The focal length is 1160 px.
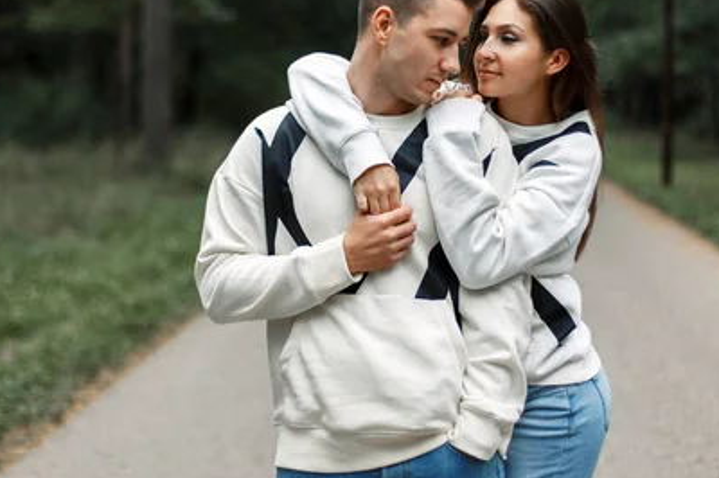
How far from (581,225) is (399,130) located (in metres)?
0.42

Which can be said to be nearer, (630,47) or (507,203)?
(507,203)

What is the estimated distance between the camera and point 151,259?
39.3 ft

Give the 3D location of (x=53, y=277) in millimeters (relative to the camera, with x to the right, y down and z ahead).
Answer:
(-2839, 358, 10757)

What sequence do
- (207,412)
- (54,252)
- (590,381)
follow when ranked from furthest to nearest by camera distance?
(54,252) → (207,412) → (590,381)

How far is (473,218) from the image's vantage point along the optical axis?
6.92 feet

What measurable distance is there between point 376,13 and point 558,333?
74 centimetres

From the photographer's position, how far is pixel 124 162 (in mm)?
21338

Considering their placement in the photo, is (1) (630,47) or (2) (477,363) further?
(1) (630,47)

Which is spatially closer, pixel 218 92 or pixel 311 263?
pixel 311 263

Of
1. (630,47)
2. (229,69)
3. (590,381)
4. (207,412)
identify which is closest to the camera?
(590,381)

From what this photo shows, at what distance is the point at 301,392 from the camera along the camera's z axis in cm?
216

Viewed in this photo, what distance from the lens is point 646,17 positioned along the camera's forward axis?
107 ft

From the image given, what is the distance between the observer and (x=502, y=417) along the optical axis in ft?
6.97

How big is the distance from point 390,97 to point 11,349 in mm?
6522

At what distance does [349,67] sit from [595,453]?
3.21 feet

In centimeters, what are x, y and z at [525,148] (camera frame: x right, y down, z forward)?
(35, -19, 244)

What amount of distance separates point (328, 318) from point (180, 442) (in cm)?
411

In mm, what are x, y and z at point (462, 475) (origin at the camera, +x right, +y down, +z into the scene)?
(190, 433, 2153)

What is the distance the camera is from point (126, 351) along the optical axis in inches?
333

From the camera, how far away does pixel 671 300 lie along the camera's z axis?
10136 mm

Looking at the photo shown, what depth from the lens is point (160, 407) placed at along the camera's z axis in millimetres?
6883

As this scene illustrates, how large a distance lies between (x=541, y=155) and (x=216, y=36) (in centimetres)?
3640
